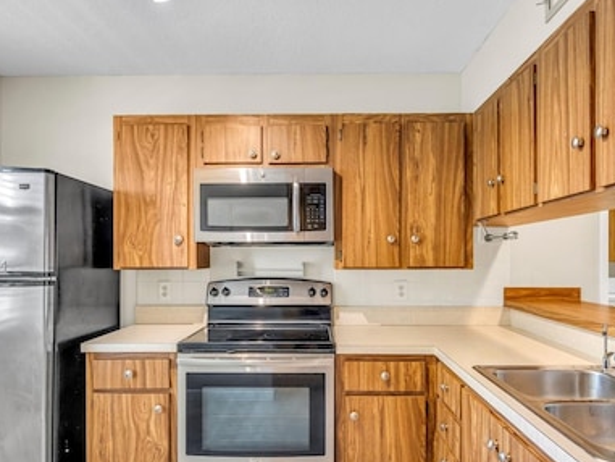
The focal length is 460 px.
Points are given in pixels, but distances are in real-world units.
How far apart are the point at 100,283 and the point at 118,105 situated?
3.87 ft

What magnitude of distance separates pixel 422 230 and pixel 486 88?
2.74 ft

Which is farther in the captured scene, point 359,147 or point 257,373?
point 359,147

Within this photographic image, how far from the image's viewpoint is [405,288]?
2.85 meters

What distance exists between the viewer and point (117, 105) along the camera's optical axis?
3.04m

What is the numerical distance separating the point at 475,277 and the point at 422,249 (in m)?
0.53

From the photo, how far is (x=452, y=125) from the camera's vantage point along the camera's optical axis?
259 cm

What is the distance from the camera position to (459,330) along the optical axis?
2608 mm

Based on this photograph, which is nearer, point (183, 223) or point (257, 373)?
point (257, 373)

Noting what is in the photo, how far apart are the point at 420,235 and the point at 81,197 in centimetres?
182

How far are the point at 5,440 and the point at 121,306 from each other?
3.20ft

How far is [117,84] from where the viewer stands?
10.00 feet

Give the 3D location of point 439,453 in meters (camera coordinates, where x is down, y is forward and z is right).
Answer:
(1.03, 2.02, 0.61)

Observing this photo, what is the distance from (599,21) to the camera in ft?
4.63

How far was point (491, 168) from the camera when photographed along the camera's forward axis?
2.28m

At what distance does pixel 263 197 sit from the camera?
250 cm

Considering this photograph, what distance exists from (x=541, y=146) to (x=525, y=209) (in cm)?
28

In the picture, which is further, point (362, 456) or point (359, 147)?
point (359, 147)

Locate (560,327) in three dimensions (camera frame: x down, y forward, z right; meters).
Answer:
(0.46, 2.10, 1.19)

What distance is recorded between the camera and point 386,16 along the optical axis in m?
2.32

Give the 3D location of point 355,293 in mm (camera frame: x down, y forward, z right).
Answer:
(399, 2852, 308)
